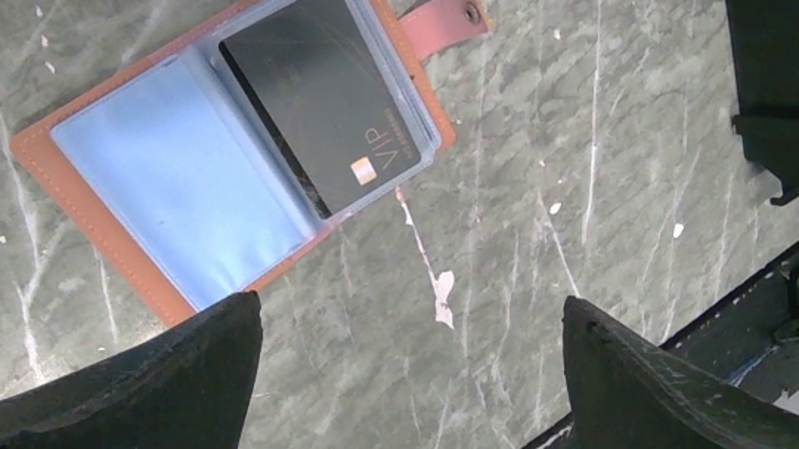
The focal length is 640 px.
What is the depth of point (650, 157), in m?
0.391
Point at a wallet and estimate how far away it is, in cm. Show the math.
Position in the image: (208, 161)
Edges: (91, 239), (481, 2)
Span in the image = sqrt((481 - 91)^2 + (239 - 2)^2) = 456 px
Physical span: about 18.9 cm
Depth = focal length * physical span / span in the image = 640 * 18.9 / 456 = 26.5 cm
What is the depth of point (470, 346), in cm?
35.6
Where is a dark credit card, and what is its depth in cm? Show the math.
Position in the image: (300, 59)
Edges: (276, 13), (369, 191)
Span in the image = sqrt((369 - 276)^2 + (191 - 13)^2) = 201 px
Physical span: about 8.3 cm
Depth = focal length * physical span / span in the image = 640 * 8.3 / 201 = 26.4 cm
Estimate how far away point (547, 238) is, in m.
0.366
